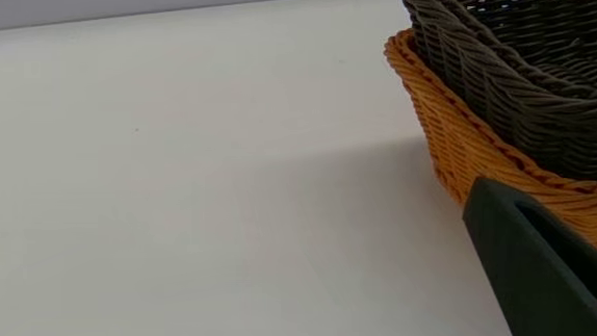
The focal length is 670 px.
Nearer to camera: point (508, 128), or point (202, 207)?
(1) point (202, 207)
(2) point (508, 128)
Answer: (2) point (508, 128)
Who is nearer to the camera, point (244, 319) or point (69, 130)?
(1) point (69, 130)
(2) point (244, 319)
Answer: (2) point (244, 319)
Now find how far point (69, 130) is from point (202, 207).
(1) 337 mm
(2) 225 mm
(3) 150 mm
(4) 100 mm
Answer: (3) 150 mm
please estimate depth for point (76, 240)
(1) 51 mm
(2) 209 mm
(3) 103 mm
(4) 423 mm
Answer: (4) 423 mm
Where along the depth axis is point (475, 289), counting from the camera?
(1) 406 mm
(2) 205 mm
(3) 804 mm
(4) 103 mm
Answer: (1) 406 mm
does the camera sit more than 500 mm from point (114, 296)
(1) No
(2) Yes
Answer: (1) No
